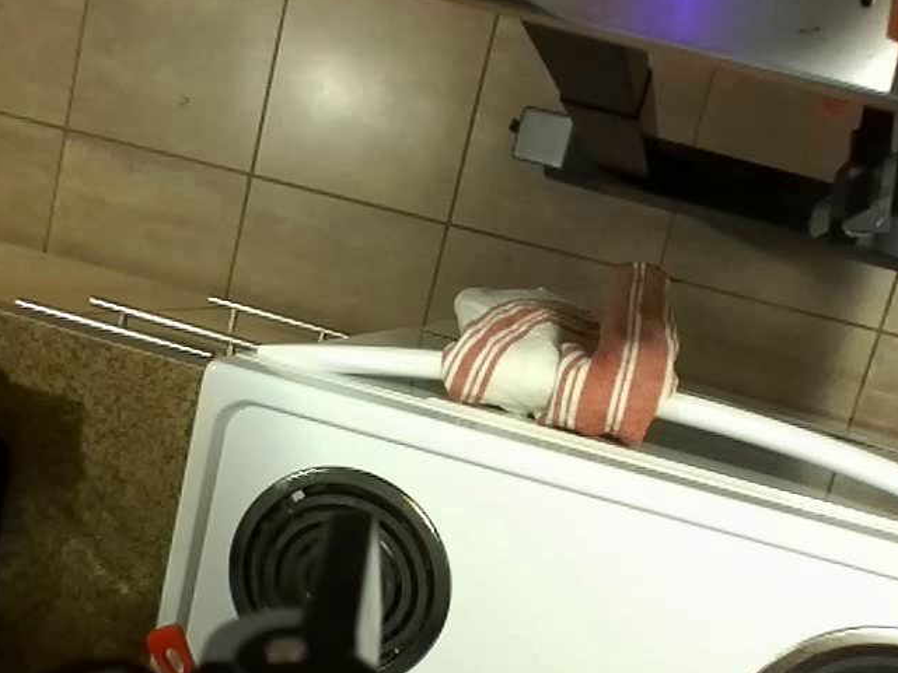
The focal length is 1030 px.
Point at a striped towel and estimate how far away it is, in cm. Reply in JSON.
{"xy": [579, 372], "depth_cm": 83.1}
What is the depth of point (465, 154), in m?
1.639
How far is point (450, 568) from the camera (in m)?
0.822
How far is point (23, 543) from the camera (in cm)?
93.1
